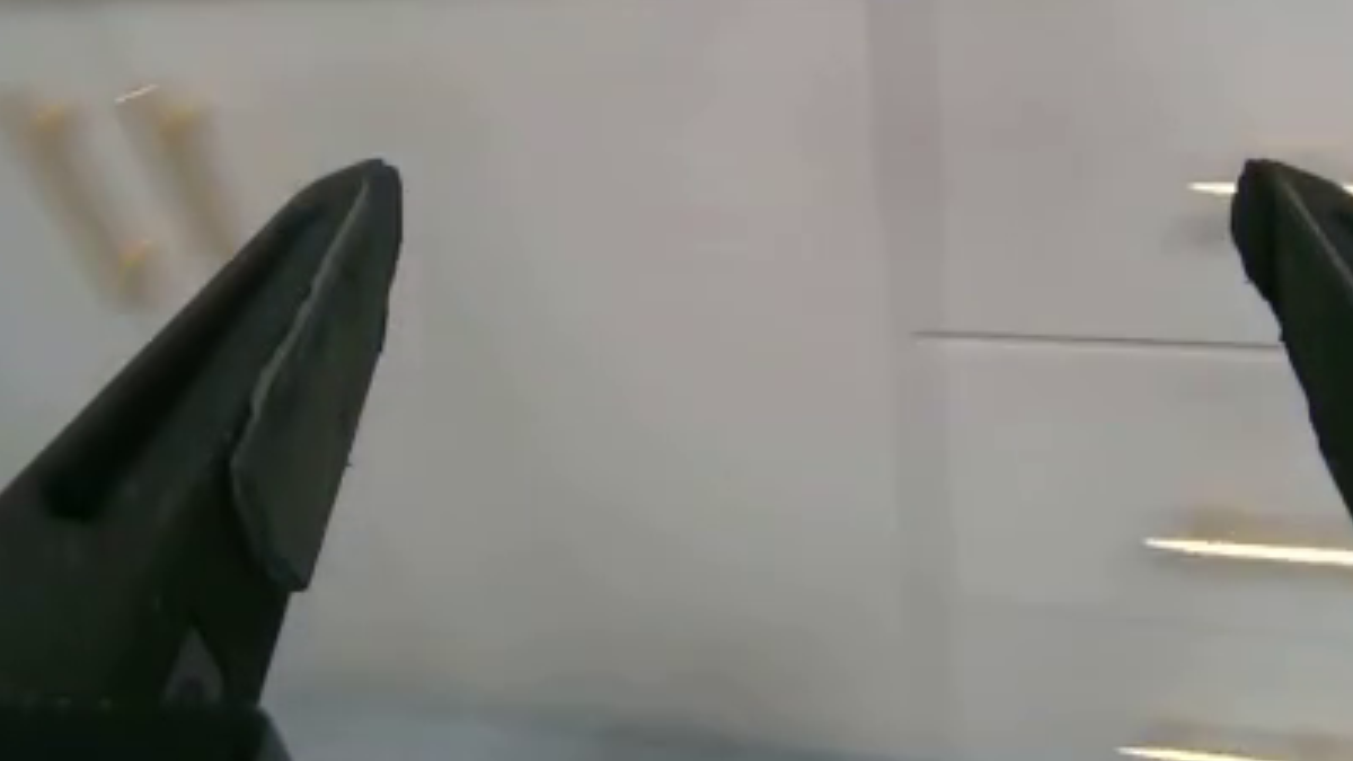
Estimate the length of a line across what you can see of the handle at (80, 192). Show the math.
Actual size ≈ 14.4 cm
Endpoints: (21, 94), (148, 302)
Size in the image = √((148 − 21)² + (302 − 94)²) = 244 px
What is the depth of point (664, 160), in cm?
52.3
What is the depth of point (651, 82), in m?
0.50
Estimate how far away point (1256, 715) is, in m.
0.70
